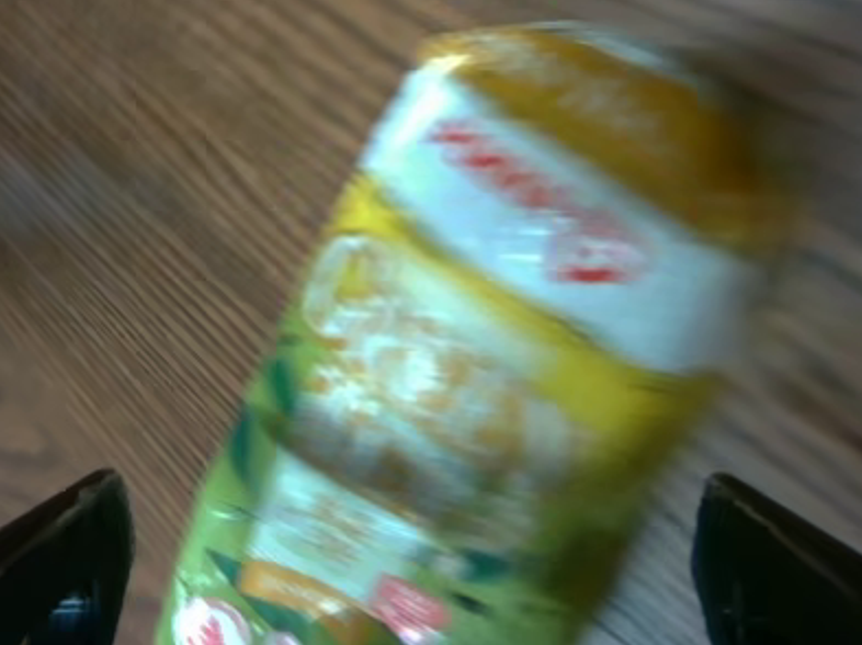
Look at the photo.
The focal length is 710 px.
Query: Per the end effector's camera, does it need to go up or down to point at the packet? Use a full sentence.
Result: To line up on the packet, the camera view shows the gripper should go up.
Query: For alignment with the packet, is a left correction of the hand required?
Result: Nope
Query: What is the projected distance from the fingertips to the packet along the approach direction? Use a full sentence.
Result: Measured along the approach axis, the fingertips are short of the packet by 0.7 cm.
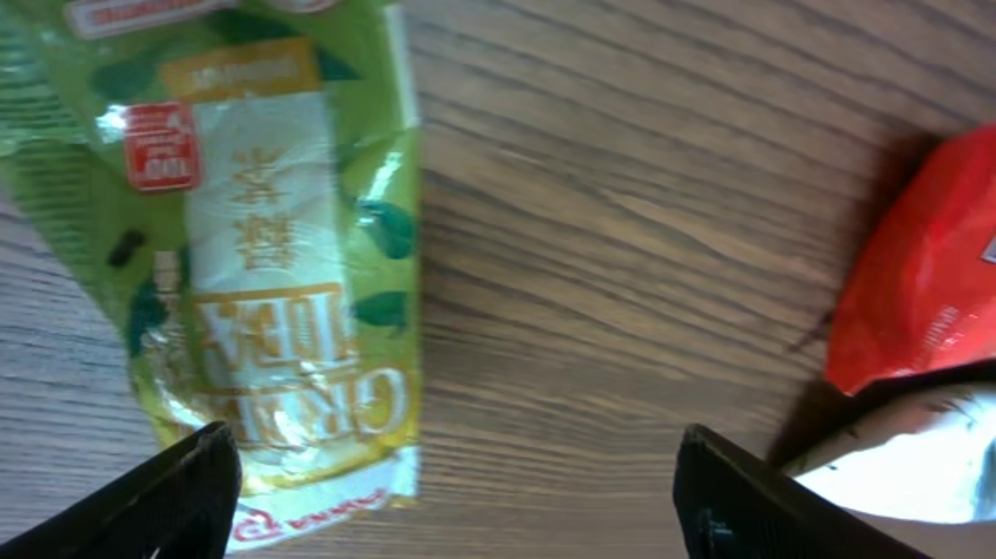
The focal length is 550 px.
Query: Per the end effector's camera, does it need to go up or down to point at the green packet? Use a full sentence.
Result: To line up on the green packet, the camera view shows the gripper should go up.
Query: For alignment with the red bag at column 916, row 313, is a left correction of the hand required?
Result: Nope
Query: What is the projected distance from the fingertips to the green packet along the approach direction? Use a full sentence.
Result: Measured along the approach axis, the fingertips are short of the green packet by 1.5 cm.
